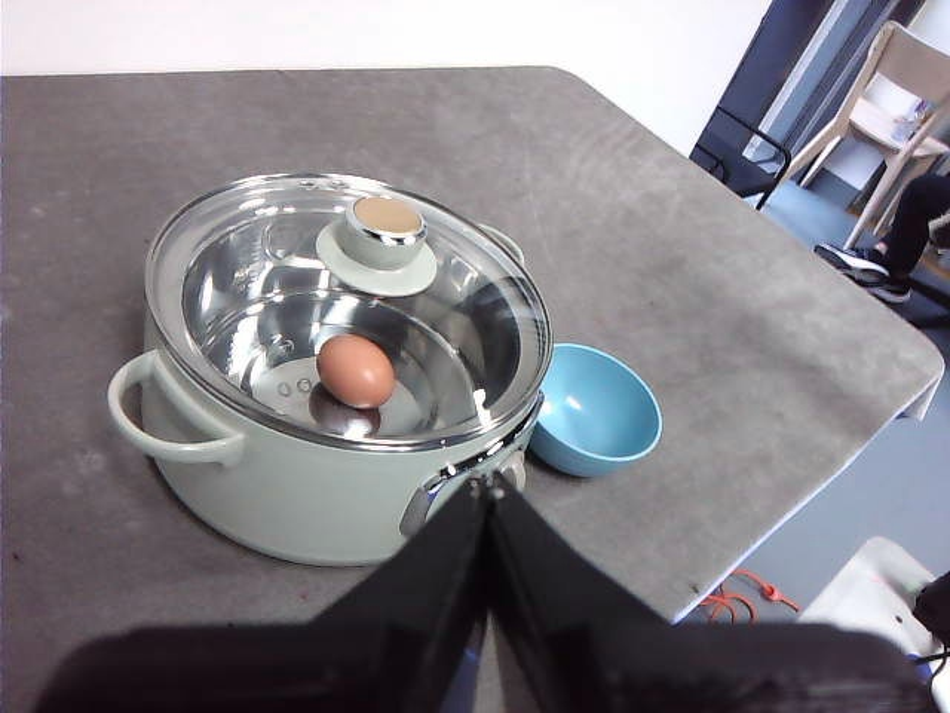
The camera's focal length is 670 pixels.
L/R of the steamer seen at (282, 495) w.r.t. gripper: left
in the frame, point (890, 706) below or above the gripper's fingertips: below
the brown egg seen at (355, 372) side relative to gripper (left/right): left
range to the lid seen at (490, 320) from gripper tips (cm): 35.4
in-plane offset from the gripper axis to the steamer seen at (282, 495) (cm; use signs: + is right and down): [-10.7, 11.9]
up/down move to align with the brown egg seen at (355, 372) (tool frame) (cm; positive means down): 8.9
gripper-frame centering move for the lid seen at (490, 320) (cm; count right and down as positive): [0.2, 7.0]
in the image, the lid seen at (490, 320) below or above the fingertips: above
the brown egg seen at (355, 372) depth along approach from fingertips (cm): 29.6
